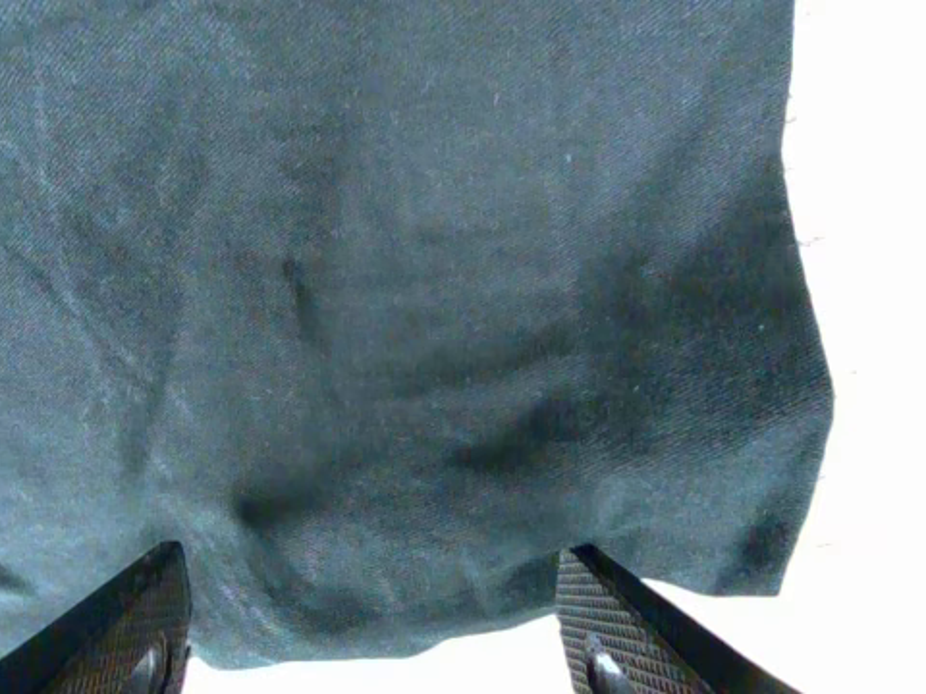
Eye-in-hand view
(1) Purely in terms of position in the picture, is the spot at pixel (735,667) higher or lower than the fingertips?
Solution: lower
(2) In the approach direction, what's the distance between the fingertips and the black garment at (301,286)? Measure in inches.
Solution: 0.8
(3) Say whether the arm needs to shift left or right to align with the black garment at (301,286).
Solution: left
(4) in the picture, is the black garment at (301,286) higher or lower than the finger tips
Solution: higher
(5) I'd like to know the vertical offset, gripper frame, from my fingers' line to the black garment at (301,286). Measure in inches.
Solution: up: 1.6
